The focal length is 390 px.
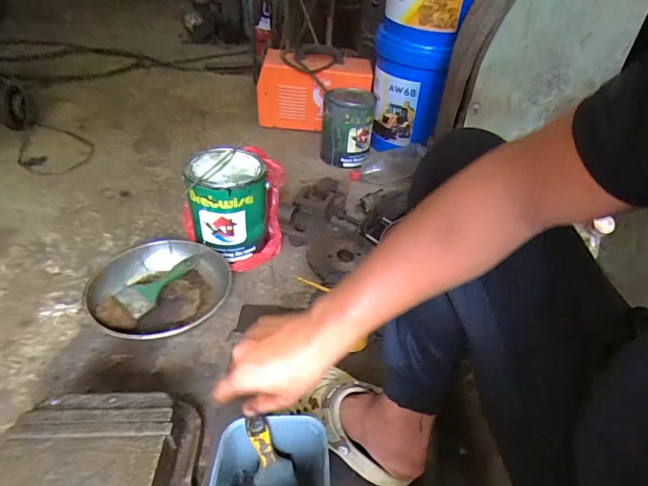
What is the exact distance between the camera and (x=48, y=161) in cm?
132.5

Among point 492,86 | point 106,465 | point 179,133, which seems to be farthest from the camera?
point 179,133

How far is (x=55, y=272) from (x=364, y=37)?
1.58 m

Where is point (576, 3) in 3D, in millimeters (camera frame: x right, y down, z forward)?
(450, -426, 645)

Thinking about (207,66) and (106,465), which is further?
(207,66)

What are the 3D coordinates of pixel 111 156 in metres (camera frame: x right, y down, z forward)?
(-0.710, -0.291, 1.391)

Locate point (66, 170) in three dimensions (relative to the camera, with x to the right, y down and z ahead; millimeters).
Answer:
(-795, -226, 1298)

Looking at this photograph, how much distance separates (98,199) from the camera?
3.874ft

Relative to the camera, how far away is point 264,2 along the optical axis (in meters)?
1.90

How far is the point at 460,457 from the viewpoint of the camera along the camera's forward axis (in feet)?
1.87

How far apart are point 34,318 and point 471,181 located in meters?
0.86

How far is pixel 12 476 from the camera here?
472 mm

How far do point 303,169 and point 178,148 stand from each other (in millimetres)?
479

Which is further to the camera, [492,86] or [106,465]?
[492,86]

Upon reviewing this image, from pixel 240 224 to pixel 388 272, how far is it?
0.59m

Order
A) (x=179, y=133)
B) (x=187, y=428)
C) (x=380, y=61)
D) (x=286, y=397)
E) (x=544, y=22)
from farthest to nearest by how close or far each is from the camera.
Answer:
1. (x=179, y=133)
2. (x=380, y=61)
3. (x=544, y=22)
4. (x=187, y=428)
5. (x=286, y=397)

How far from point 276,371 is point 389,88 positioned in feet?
3.63

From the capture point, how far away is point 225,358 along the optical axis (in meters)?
0.73

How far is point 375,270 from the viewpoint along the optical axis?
1.087ft

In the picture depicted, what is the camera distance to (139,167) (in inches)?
53.31

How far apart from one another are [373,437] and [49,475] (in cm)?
37.7

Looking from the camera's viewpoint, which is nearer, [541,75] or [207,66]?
[541,75]

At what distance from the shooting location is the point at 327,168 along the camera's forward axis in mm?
1339
